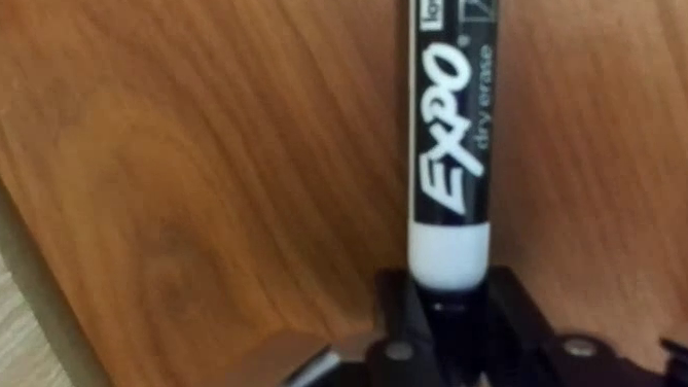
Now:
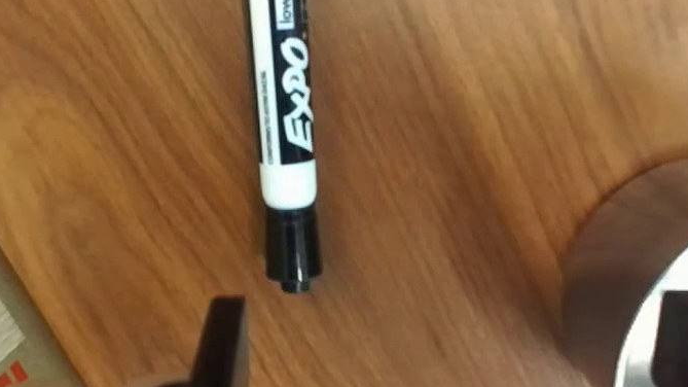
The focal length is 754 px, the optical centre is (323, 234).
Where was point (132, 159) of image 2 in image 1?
[255, 200]
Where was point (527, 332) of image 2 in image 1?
out of view
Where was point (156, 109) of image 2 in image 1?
[295, 135]
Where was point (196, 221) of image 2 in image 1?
[335, 288]
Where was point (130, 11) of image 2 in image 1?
out of view
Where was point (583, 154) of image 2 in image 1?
out of view
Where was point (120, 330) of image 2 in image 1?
out of view
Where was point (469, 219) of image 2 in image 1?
out of view
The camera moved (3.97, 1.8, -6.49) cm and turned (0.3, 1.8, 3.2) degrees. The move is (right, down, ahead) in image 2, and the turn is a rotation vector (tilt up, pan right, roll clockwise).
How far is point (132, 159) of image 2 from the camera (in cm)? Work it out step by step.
Same point in image 1: (255, 200)
Lens distortion: small
Without the rotation = (255, 200) rotated by (-0.3, -1.8, -3.2) degrees = (229, 208)
Disparity in x = 229 − 132 = 97 px
Pixels from centre = 229 − 323 = -94 px
Depth = (focal length × move right − pixels from centre × move ahead) / disparity = (754 × 3.97 − (-94) × (-6.49)) / 97 = (2993.38 − 610.06) / 97 = 2383.32 / 97 = 24.6 cm
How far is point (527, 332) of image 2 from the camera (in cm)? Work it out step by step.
Same point in image 1: out of view, so can't triangulate
Depth by eye ≈ 24.8 cm
